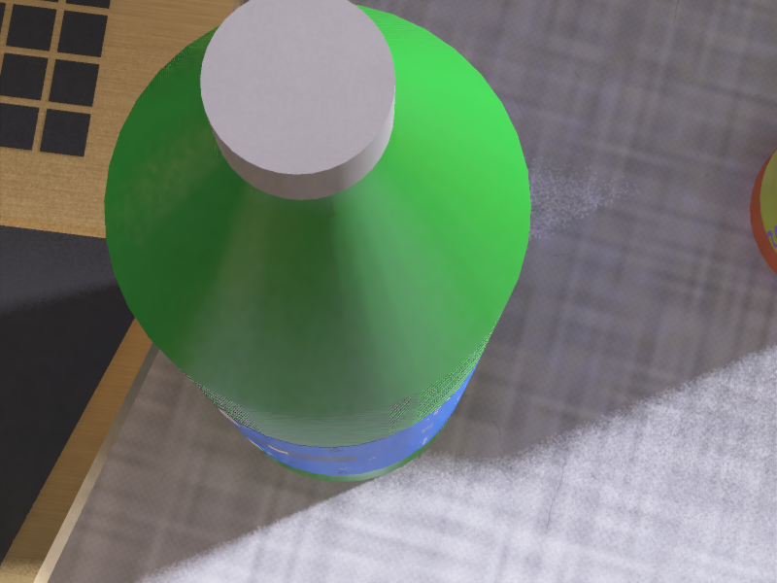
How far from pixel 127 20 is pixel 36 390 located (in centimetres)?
18.2

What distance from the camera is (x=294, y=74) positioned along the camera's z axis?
0.227m

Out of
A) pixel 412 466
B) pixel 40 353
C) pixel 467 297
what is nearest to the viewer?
pixel 467 297

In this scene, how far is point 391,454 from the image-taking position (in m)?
0.438

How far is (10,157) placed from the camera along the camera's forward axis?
533mm

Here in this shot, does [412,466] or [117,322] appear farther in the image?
[412,466]

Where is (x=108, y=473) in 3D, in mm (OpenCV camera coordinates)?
(-100, 65, 524)

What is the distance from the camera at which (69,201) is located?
1.738 feet

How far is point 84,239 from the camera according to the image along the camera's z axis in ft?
1.692

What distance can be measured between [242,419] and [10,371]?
103 millimetres

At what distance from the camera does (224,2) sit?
1.785 ft

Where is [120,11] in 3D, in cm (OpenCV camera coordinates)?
(-9.9, -10.3, 54.3)

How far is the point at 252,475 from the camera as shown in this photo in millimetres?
524

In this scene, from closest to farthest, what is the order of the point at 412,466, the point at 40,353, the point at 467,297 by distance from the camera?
the point at 467,297, the point at 40,353, the point at 412,466

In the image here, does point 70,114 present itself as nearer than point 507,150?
No

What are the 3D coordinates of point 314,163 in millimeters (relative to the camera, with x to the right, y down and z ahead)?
(-11, -19, 224)

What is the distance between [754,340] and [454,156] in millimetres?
293

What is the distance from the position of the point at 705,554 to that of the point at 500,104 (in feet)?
0.874

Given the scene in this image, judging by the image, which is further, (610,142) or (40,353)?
(610,142)

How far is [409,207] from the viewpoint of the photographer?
26.0cm

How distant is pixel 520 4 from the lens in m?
0.558

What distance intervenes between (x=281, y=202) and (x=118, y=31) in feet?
1.054

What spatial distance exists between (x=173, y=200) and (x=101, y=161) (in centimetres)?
27.3
